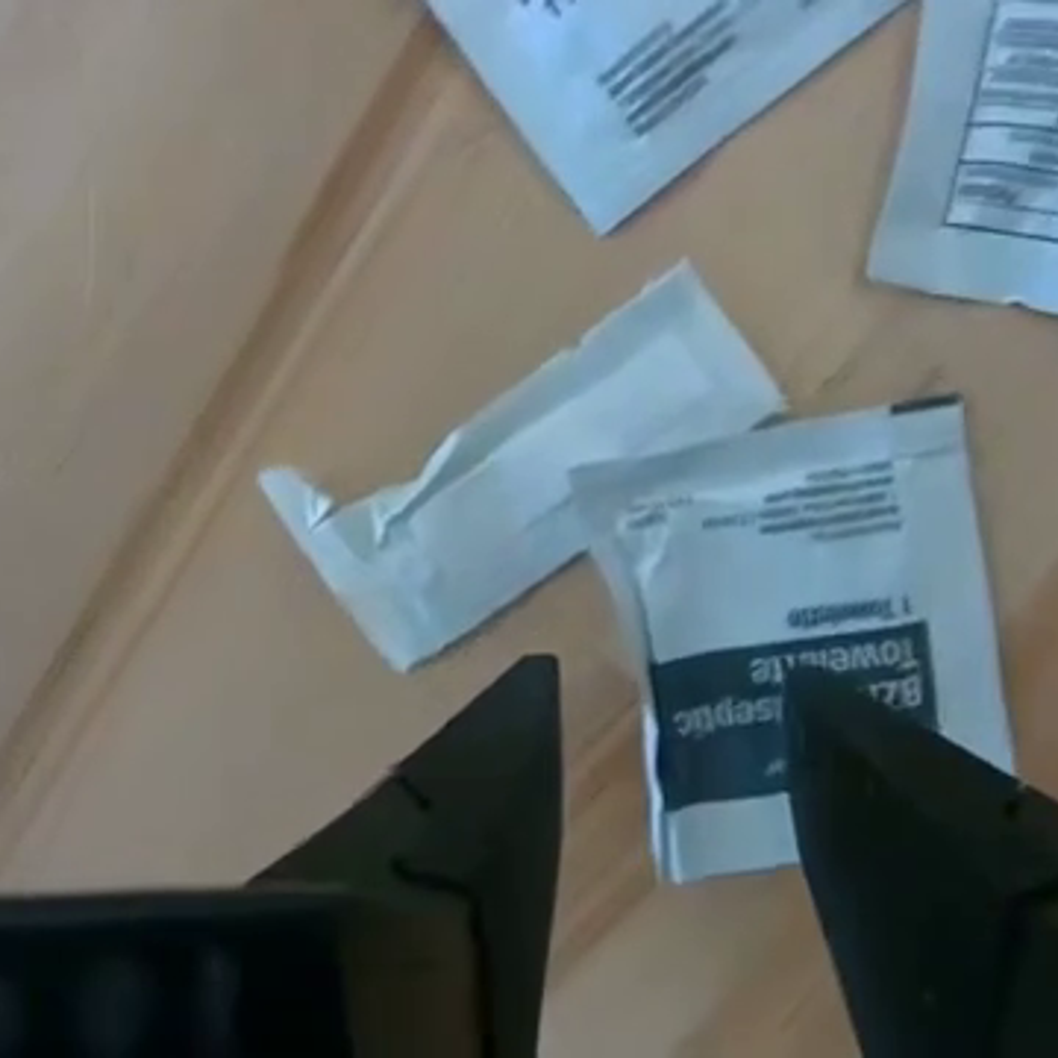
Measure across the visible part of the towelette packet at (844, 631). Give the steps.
Actual size ≈ 4.5 cm
Edges: (638, 675), (989, 602)
Apparent size = √((989 - 638)² + (675 - 602)²) = 359 px
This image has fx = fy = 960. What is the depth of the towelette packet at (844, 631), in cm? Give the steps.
Distance from the camera = focal length · actual size / apparent size = 960 · 4.5 / 359 = 12.0 cm
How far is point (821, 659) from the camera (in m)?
0.121
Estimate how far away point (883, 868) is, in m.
0.079
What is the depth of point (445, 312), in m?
0.120
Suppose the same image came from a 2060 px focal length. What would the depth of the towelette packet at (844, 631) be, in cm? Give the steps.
Distance from the camera = focal length · actual size / apparent size = 2060 · 4.5 / 359 = 25.8 cm
